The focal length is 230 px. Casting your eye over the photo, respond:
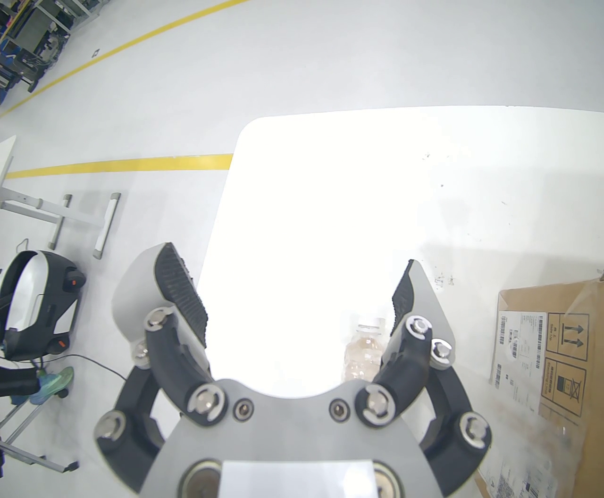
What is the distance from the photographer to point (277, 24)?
56.04 inches

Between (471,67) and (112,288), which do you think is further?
(112,288)

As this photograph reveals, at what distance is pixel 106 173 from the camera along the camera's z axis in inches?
66.29

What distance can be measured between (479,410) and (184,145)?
178.0cm

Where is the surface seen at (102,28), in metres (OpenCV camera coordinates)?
(-2.373, -2.764, 2.421)

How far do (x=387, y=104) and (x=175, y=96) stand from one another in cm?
150.7

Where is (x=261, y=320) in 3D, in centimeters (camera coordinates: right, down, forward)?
(-5.6, 11.7, 38.0)

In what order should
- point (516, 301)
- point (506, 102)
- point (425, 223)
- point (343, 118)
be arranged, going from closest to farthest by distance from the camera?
point (516, 301) → point (425, 223) → point (343, 118) → point (506, 102)

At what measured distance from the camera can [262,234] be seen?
1.362ft

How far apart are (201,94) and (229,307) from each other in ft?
5.60

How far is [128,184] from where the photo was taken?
5.142 ft

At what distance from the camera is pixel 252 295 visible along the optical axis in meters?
0.40

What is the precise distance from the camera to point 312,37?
130.1 cm

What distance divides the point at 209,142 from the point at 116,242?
3.040 ft

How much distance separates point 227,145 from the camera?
1.34 m

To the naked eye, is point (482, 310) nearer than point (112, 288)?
Yes

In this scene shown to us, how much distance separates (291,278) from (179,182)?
134.4cm

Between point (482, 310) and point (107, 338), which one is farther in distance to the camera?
point (107, 338)

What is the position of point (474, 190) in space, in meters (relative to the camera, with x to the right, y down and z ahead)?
(0.260, -0.089, 0.314)

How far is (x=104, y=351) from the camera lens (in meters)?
1.31

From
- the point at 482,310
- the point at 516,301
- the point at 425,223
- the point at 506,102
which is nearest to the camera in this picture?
the point at 516,301

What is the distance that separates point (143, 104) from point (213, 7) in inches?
39.32

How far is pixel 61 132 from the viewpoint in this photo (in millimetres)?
2119
